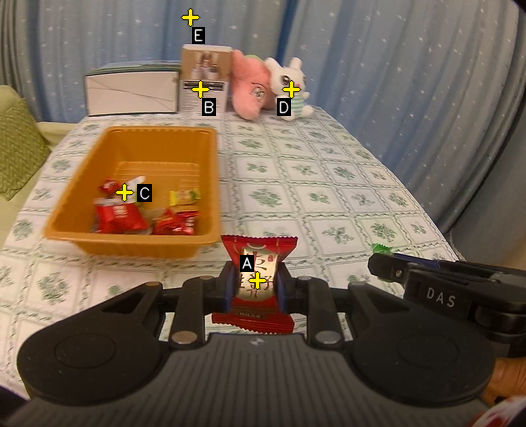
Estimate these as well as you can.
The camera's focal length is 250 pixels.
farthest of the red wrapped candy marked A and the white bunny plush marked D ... The white bunny plush.
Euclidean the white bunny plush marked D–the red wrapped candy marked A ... 63 centimeters.
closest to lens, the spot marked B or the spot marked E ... The spot marked B.
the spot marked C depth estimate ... 34 centimeters.
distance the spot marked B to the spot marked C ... 41 centimeters.
